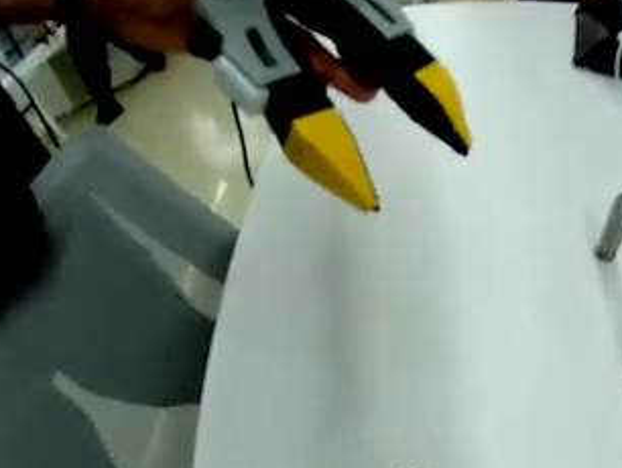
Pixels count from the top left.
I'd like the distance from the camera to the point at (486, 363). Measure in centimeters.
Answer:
22.5 centimeters
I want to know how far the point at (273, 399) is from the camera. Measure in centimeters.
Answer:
25.3 centimeters
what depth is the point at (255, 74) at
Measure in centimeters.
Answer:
16.7 centimeters
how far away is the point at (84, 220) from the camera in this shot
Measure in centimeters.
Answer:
28.3 centimeters
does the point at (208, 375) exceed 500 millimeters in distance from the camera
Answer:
No
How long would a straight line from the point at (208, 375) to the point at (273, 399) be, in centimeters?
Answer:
5.6 centimeters
